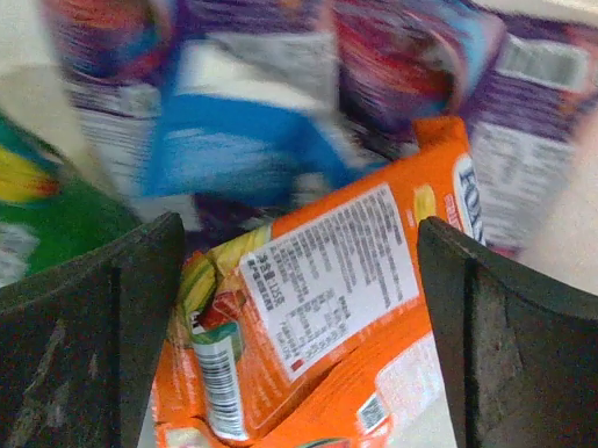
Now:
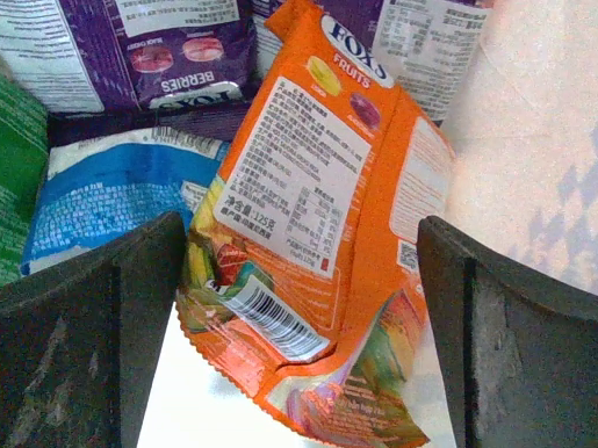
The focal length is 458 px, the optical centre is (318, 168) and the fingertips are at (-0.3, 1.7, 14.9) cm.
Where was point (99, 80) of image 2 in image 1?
[199, 205]
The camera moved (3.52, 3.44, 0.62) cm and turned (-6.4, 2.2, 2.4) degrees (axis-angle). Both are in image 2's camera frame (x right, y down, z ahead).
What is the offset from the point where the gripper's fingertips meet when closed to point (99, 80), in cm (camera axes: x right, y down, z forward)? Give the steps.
Match in image 1: (199, 205)
Lens distortion: small
With the camera's turn undone = (199, 205) rotated by (6.4, -2.2, -2.4) degrees = (181, 159)
Disparity in x = 181 - 99 = 82 px
Pixels from centre = 181 - 318 = -137 px
Depth = (focal length * move right - pixels from centre * move ahead) / disparity = (458 * 3.52 - (-137) * 0.62) / 82 = (1612.16 - (-84.94)) / 82 = 1697.1 / 82 = 20.7 cm
Right of the camera ~ -10.0 cm
Down from the camera ~ -4.0 cm
From the fingertips = (right, down, depth) - fingertips = (-10.0, -4.0, 20.7) - (-0.3, 1.7, 14.9) = (-9.7, -5.7, 5.8) cm
Is that point where the fingertips would close? no
